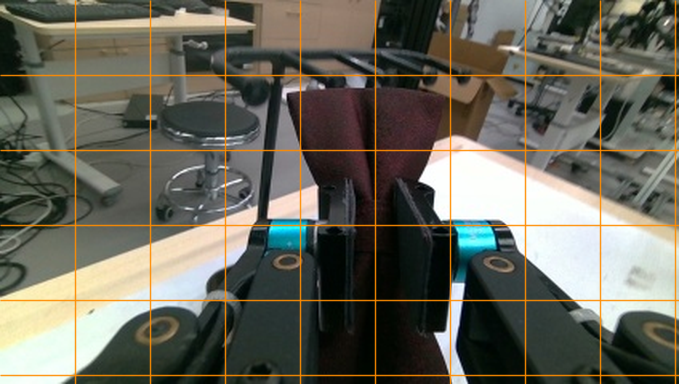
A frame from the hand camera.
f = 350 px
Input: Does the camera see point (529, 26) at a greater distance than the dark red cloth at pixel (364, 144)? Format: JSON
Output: {"estimate": true}
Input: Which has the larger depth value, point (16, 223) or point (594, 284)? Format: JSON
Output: {"estimate": "point (16, 223)"}
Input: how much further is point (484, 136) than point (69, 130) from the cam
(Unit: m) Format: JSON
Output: {"estimate_m": 0.90}
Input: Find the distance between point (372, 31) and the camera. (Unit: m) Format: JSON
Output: {"estimate_m": 3.47}
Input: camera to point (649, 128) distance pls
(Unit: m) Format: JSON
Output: {"estimate_m": 3.14}
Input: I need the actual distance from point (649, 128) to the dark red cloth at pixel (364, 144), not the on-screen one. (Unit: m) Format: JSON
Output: {"estimate_m": 4.17}
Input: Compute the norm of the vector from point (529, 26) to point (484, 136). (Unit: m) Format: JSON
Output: {"estimate_m": 3.33}
